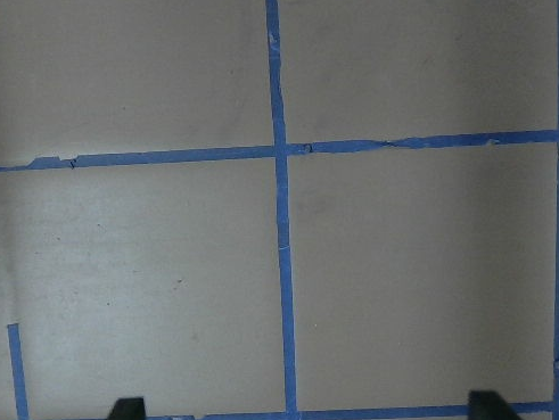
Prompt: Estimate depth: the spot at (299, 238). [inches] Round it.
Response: Somewhere near 18 in.

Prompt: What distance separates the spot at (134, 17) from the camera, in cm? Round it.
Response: It's 44 cm away.

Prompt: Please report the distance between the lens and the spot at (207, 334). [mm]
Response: It's 471 mm away.

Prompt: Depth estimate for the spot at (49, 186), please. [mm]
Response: I'd estimate 456 mm.

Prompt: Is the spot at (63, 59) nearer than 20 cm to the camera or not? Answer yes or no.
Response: no

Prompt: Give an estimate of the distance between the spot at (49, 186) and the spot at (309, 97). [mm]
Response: I get 237 mm.

